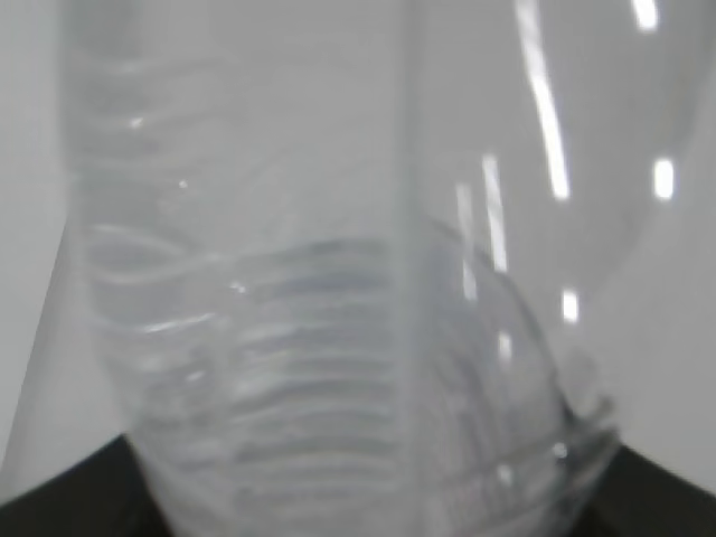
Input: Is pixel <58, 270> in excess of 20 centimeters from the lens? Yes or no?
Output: yes
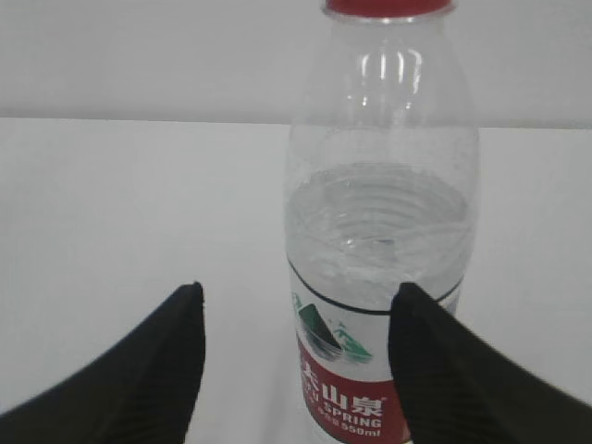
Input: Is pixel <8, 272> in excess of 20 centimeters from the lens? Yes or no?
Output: yes
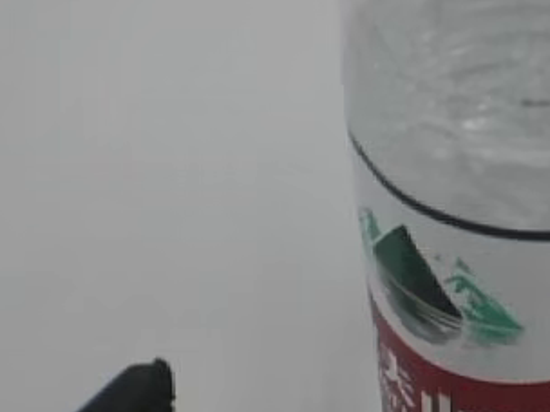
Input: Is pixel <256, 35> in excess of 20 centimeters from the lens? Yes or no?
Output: yes
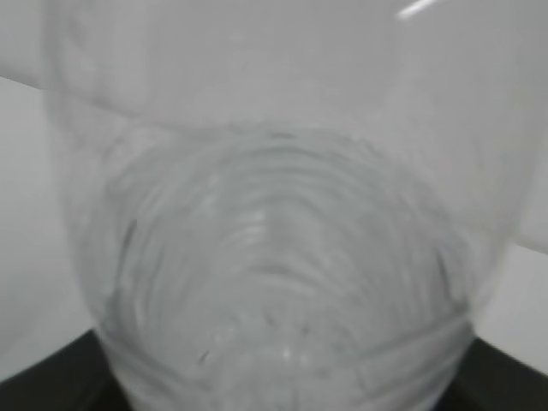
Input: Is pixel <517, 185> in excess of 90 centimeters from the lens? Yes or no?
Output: no
